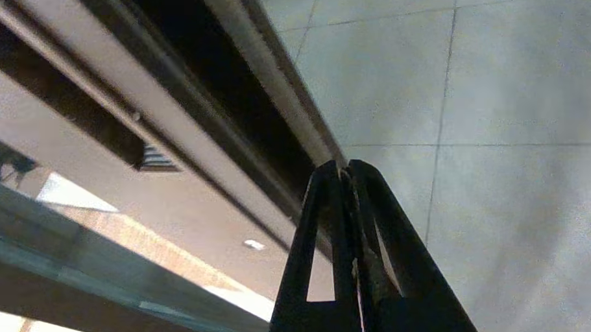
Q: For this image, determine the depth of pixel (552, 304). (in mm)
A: 859
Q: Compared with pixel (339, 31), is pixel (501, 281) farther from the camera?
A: no
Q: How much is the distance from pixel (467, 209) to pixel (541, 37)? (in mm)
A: 540
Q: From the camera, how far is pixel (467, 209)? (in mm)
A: 1030
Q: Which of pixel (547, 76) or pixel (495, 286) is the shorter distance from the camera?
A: pixel (495, 286)
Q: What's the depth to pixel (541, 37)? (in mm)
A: 1144
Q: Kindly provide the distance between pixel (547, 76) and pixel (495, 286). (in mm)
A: 576
